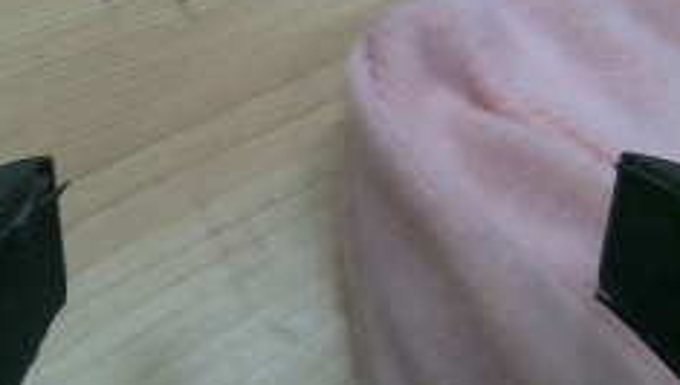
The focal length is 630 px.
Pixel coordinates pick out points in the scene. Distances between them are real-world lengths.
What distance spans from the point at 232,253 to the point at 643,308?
0.090 meters

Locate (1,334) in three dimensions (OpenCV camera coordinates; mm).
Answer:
(-41, 17, 73)

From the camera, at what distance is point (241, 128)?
0.550 ft

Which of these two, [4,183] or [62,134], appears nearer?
[4,183]

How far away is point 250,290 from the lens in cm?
15.0

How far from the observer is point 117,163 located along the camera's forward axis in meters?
0.158

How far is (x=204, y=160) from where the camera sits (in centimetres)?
16.2

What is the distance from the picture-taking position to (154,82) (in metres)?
0.170

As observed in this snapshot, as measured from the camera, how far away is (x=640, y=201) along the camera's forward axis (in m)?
0.093

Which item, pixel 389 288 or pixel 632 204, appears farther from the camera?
pixel 389 288

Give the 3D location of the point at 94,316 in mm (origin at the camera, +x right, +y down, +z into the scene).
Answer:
(-57, 29, 141)

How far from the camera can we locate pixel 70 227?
0.149 meters

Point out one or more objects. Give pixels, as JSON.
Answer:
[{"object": "pink beanie", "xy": [577, 117]}]

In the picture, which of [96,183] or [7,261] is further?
[96,183]

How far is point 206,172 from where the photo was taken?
16.1 centimetres

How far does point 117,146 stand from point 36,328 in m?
0.085

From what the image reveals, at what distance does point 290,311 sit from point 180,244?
0.102 feet
